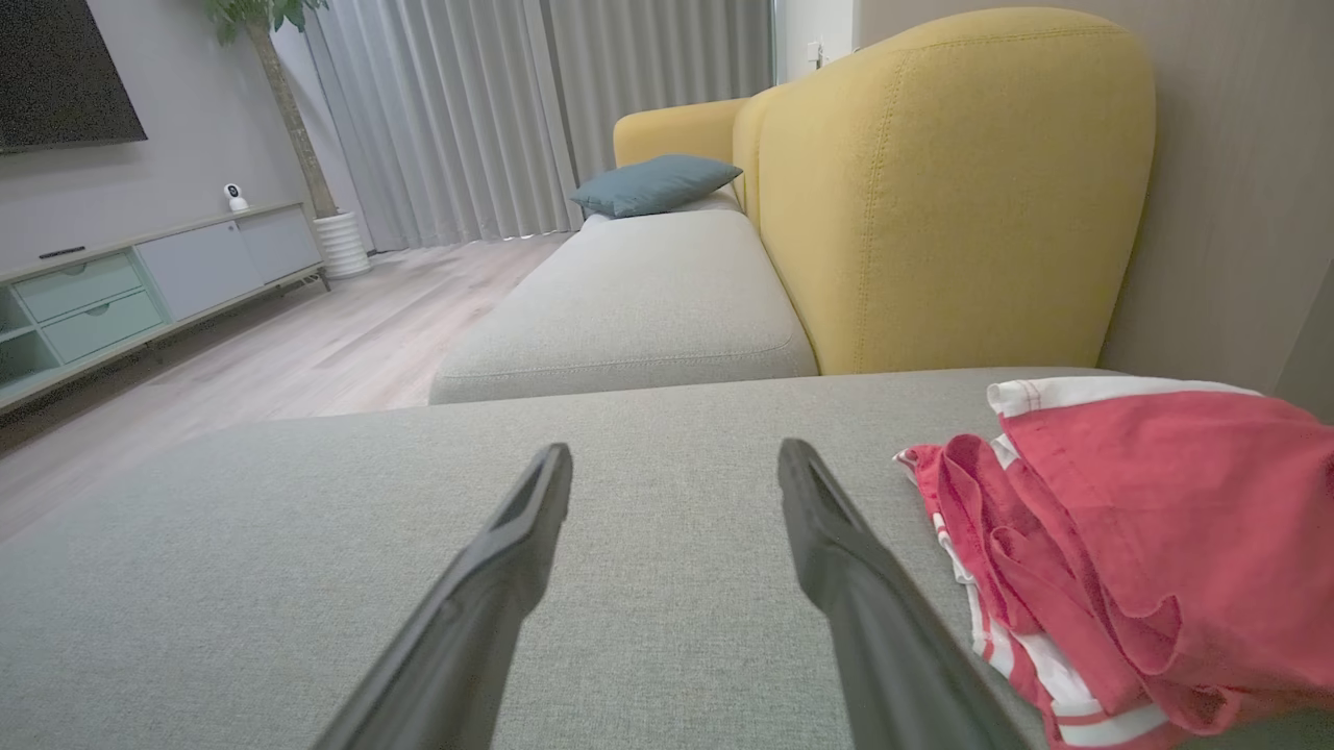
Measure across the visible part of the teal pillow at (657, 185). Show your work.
Actual size ~ 52.9 cm
Opposite edges: (583, 207), (730, 164)
Size in pixels = sqrt((730 - 583)**2 + (207 - 164)**2) = 153 px
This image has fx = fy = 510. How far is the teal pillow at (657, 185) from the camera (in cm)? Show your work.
Distance from the camera = focal length * actual size / size in pixels = 510 * 52.9 / 153 = 176.3 cm
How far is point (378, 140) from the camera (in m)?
3.536
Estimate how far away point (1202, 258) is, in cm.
46.4
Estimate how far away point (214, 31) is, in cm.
252.8
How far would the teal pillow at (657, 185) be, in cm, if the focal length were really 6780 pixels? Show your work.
Distance from the camera = focal length * actual size / size in pixels = 6780 * 52.9 / 153 = 2344.2 cm
